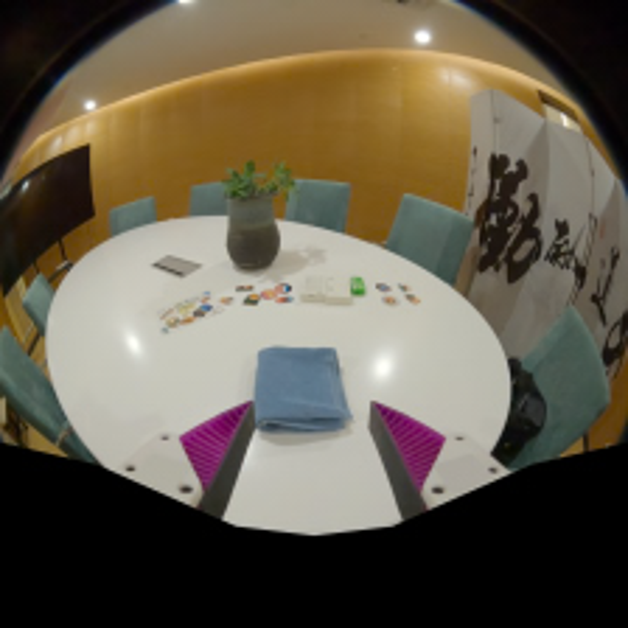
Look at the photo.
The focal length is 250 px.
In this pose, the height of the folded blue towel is five centimetres.
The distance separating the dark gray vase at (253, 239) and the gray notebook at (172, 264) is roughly forty-five centimetres.
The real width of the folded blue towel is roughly sixteen centimetres.
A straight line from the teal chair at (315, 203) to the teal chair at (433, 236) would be eighty-seven centimetres long.
